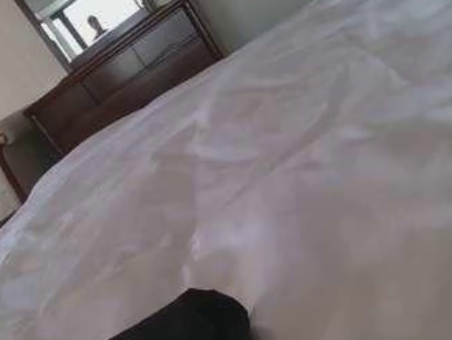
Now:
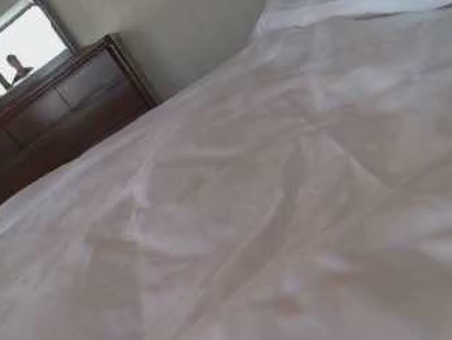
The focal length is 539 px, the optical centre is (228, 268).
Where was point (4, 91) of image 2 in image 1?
[82, 50]
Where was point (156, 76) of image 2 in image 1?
[227, 33]
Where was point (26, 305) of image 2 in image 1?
[98, 208]
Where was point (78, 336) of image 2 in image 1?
[142, 224]
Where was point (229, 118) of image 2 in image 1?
[289, 52]
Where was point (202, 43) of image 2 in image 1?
[276, 3]
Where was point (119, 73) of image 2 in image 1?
[192, 31]
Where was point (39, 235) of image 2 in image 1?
[111, 162]
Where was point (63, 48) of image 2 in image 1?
[140, 7]
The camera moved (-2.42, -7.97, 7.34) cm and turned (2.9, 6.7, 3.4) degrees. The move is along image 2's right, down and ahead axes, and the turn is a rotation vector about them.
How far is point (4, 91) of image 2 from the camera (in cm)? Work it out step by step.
Same point in image 1: (82, 50)
Lens distortion: small
Corrected for the turn = (82, 50) rotated by (-2.9, -6.7, -3.4) degrees = (3, 84)
Parallax in y = 84 - 91 = -7 px, too small to triangulate
Estimated depth ≈ 324.4 cm
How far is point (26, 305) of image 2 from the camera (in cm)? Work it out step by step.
Same point in image 1: (98, 208)
Lens distortion: small
Corrected for the turn = (98, 208) rotated by (-2.9, -6.7, -3.4) degrees = (27, 244)
Parallax in y = 244 - 305 = -61 px
Pixels from centre = 244 - 268 = -24 px
Depth = (focal length * move down - pixels from centre * move ahead) / parallax = (539 * (-7.97) - (-24) * 7.34) / (-61) = (-4295.83 - (-176.16)) / (-61) = -4119.67 / (-61) = 67.5 cm
